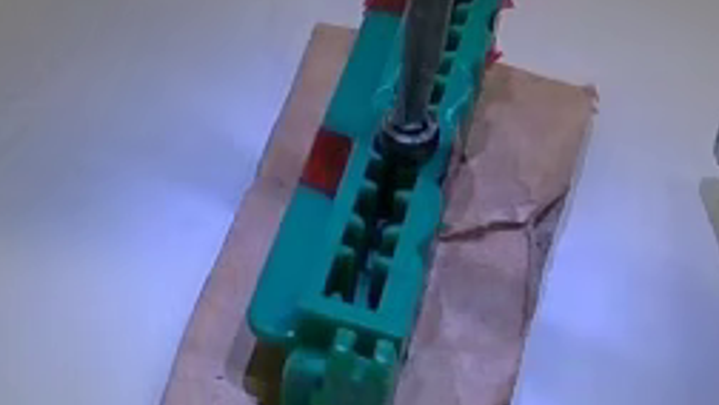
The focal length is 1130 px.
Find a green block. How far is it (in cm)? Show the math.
Position in the image: (335, 298)
Endpoints: (299, 182), (436, 221)
Apparent span = sqrt((436 - 299)^2 + (221 - 182)^2) = 142 px
Actual span: about 1.2 cm
Distance = focal length * actual span / apparent span = 1130 * 1.2 / 142 = 9.5 cm
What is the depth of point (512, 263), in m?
0.10
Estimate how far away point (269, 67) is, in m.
0.12
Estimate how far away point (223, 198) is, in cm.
11.0
